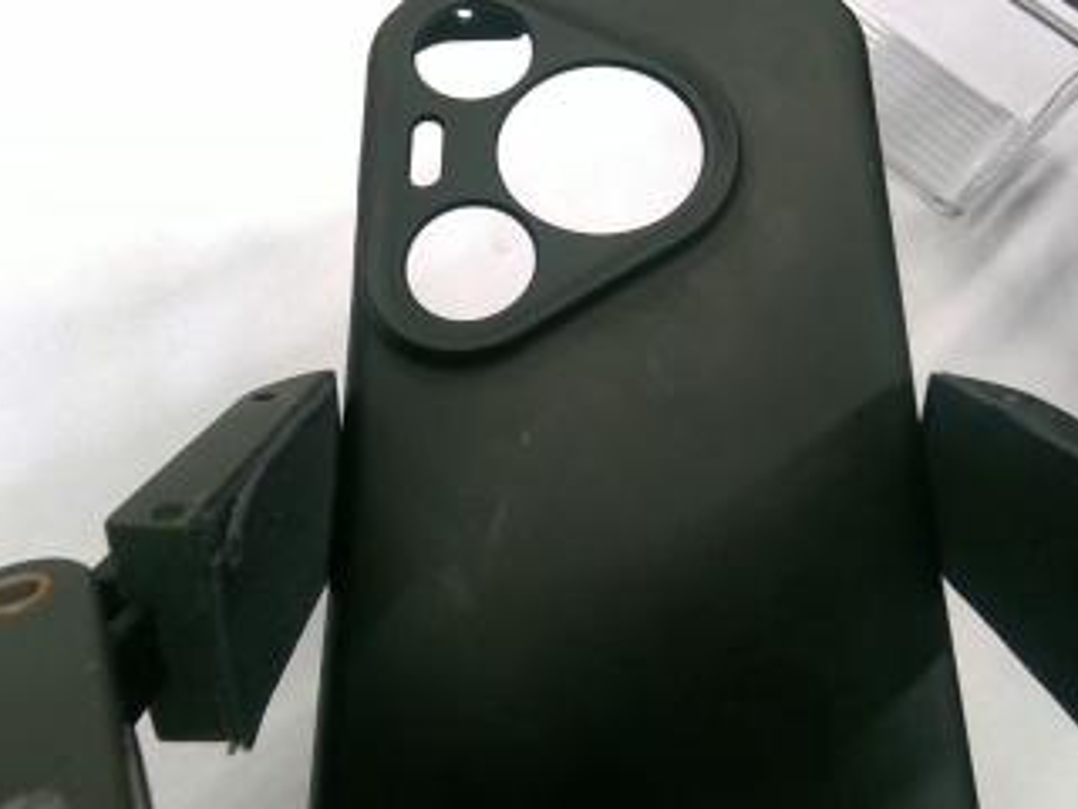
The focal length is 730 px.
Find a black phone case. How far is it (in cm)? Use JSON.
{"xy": [638, 628], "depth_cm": 8.0}
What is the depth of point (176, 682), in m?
0.06
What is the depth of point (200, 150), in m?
0.21
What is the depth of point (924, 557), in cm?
8.4
